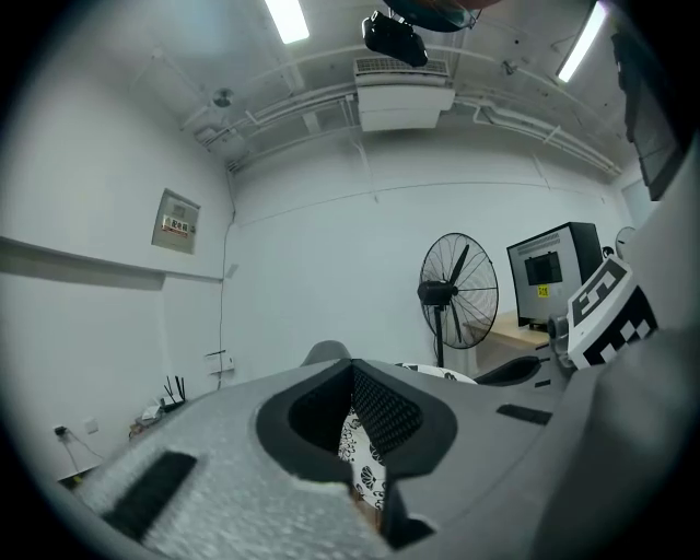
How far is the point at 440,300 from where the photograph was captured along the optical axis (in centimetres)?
100.5

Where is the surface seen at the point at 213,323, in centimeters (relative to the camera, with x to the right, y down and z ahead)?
(-147.7, 46.9, 148.8)

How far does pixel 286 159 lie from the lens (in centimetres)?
187.3

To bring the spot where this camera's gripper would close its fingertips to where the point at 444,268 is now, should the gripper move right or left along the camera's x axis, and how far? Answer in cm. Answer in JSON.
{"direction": "right", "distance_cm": 69.7}

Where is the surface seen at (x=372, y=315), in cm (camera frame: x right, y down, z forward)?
(22.2, 32.7, 150.7)

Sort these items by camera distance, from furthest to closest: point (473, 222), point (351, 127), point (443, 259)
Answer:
point (351, 127) > point (473, 222) > point (443, 259)

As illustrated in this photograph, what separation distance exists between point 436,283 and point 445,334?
381mm

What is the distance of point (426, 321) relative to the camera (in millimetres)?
1426

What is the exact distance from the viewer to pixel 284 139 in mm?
1768

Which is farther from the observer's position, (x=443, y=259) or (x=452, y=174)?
(x=452, y=174)

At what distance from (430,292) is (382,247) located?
71.9 cm

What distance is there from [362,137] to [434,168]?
101.0 cm

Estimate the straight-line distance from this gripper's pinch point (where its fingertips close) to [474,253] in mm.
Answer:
1062

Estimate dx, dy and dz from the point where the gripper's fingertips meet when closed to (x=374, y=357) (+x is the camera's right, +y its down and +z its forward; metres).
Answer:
(0.236, 0.669, 1.351)

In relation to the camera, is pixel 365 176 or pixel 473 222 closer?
pixel 473 222

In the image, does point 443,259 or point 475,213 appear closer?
point 443,259

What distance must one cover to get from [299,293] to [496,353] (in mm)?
2128

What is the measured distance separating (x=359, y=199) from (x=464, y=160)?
4.806ft

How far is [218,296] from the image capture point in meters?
1.616

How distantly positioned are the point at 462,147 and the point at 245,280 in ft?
10.514

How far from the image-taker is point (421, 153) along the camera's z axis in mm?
1610

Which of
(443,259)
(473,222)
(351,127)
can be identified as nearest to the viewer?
(443,259)

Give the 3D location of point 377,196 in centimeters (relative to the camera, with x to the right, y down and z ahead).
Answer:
(31.1, -89.6, 162.7)

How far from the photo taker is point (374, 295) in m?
1.523

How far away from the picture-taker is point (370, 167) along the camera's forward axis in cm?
167.8

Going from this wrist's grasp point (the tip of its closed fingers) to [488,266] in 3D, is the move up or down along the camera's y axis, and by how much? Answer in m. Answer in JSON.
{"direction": "up", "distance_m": 0.133}

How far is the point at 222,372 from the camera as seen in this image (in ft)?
4.640
